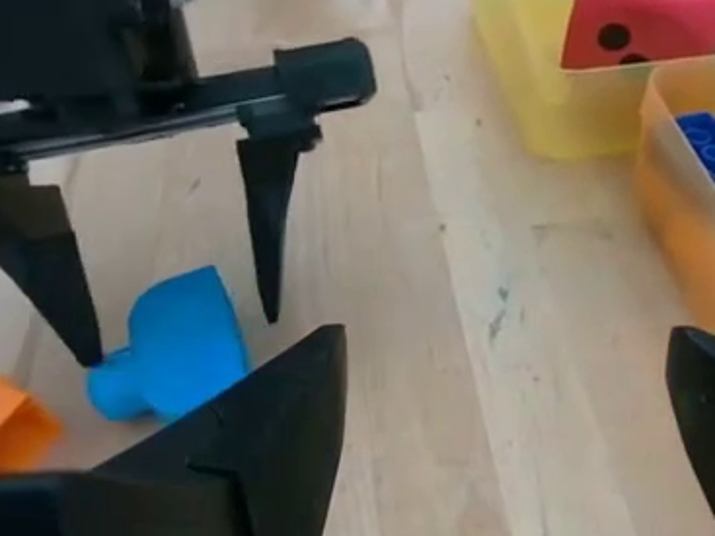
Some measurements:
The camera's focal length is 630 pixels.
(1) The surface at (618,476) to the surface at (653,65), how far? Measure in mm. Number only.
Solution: 187
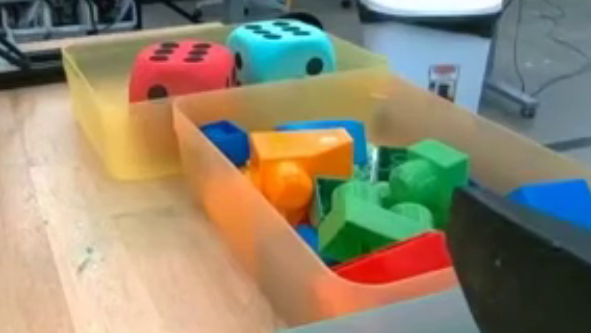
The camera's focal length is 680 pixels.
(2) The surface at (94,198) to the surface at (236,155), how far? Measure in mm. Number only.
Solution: 117
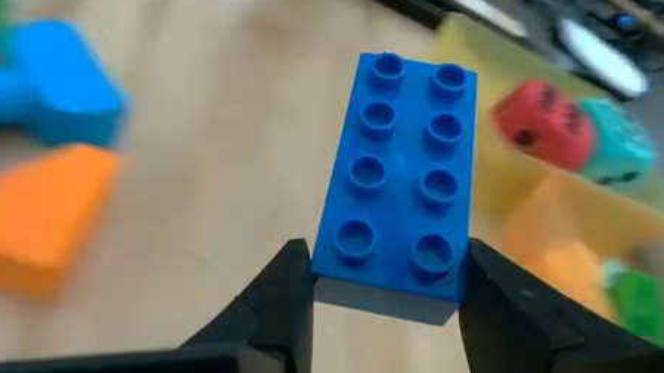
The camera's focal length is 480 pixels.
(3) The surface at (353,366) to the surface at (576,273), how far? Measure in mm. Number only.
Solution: 167
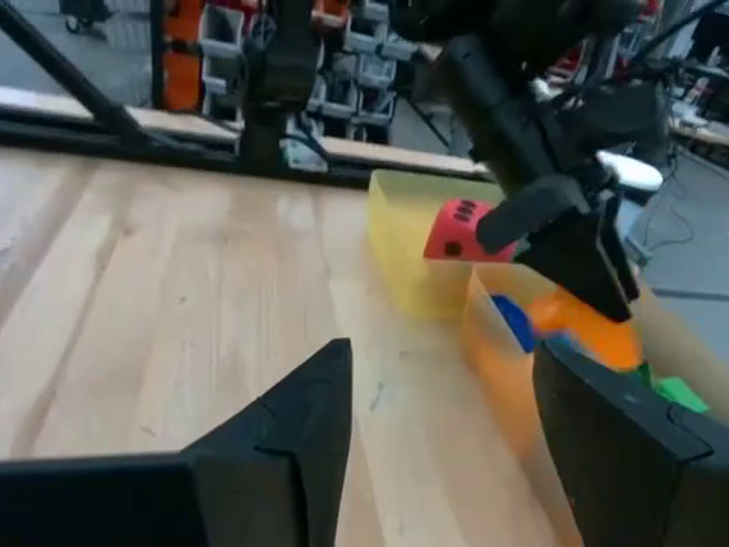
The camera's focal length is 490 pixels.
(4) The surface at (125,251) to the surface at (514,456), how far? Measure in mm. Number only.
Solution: 364
